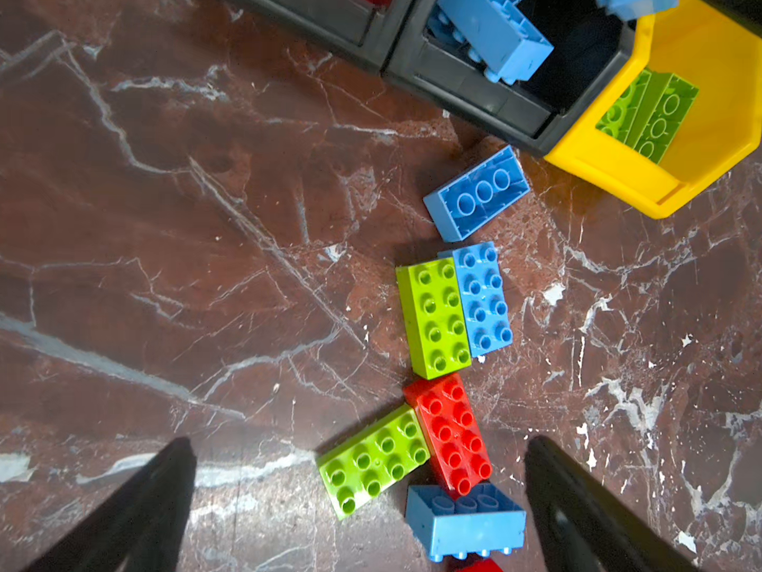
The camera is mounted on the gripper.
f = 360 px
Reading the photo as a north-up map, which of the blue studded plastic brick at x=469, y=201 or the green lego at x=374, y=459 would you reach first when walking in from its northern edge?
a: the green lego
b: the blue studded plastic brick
b
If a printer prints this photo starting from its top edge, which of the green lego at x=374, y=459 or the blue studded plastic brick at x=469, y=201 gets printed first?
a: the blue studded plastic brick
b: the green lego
a
